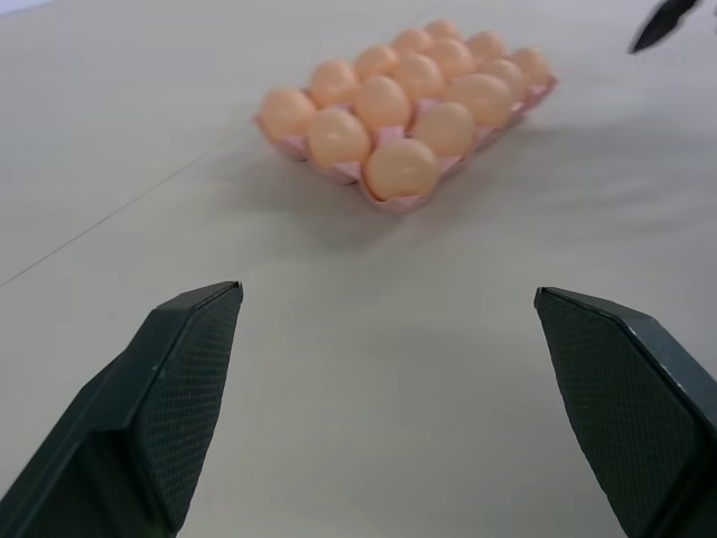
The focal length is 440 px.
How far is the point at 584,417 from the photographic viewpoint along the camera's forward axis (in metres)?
0.081

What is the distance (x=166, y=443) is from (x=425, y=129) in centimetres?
27.1

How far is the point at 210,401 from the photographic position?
81 millimetres

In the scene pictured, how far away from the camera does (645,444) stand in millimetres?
65

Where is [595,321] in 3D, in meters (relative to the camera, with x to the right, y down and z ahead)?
(0.043, 0.009, 0.079)

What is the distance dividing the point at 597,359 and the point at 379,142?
0.234 m

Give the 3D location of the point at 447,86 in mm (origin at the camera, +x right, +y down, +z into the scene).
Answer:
(66, -134, 321)

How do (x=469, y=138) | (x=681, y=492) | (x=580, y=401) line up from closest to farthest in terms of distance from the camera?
(x=681, y=492), (x=580, y=401), (x=469, y=138)

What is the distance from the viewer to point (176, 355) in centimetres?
6.6

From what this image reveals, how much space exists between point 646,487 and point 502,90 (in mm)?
293

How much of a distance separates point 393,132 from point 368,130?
0.017 m

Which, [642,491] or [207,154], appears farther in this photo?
[207,154]

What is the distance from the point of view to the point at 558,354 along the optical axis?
0.307ft

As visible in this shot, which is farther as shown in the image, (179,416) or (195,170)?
(195,170)

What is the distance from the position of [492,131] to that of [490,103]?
19mm

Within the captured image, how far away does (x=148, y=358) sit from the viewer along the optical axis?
0.065 meters

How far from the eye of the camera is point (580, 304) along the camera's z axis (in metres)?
0.086

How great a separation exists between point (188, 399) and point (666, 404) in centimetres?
7.1

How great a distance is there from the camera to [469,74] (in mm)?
331

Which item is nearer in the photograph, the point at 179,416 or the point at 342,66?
the point at 179,416

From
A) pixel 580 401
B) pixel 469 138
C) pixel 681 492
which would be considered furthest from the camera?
pixel 469 138

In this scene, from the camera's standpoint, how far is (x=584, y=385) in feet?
0.268

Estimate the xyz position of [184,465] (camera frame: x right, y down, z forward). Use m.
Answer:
(-0.027, 0.031, 0.070)
